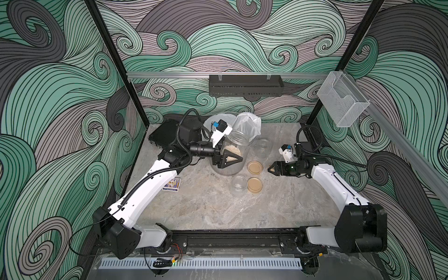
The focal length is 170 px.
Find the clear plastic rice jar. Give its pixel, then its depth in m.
(263, 148), 0.995 m
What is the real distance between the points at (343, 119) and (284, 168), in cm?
37.4
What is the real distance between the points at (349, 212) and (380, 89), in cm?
61.7
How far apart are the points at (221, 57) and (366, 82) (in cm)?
70.9
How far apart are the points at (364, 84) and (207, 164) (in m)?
0.889
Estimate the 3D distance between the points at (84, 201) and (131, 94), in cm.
63.5
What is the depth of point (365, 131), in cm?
79.4
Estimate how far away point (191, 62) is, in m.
0.939
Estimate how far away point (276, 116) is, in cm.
123.3
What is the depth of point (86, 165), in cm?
72.4
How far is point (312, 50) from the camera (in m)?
0.879
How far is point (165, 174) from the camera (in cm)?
46.9
